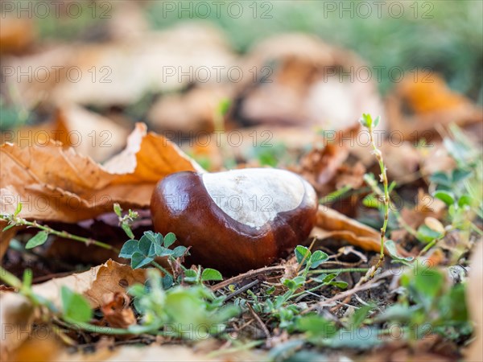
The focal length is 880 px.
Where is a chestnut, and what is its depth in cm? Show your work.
Location: (236, 215)
Opposite edges: (152, 213), (315, 216)
Apparent size = sqrt((315 - 152)^2 + (216 - 213)^2) = 163 px
Actual size: about 3.5 cm
Distance from the camera = focal length * actual size / apparent size = 880 * 3.5 / 163 = 18.9 cm
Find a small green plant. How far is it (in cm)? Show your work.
Location: (384, 181)
Opposite edges: (369, 115), (374, 273)
Apparent size = sqrt((374 - 369)^2 + (273 - 115)^2) = 158 px
Actual size: about 3.3 cm
Distance from the camera = focal length * actual size / apparent size = 880 * 3.3 / 158 = 18.4 cm
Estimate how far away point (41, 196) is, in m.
0.205
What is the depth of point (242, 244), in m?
0.183
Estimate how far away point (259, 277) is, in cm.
18.4
